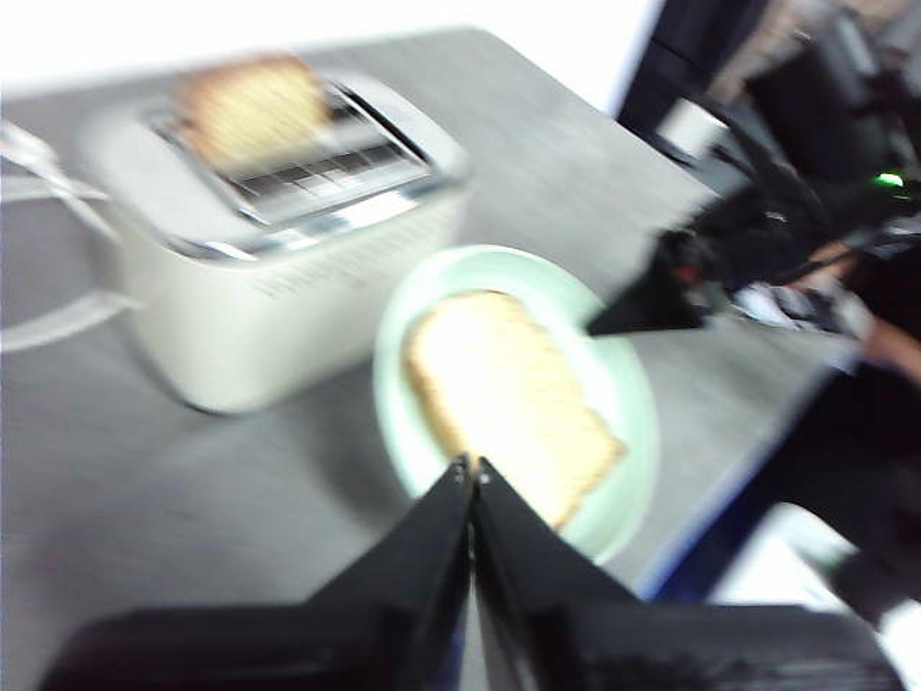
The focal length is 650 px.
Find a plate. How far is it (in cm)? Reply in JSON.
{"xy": [606, 366], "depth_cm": 41.8}
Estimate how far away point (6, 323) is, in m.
0.526
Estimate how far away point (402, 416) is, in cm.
33.1
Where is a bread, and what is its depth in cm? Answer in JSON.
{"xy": [497, 387], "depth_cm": 35.6}
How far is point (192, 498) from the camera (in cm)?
47.1
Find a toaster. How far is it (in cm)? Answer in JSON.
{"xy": [261, 279], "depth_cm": 41.3}
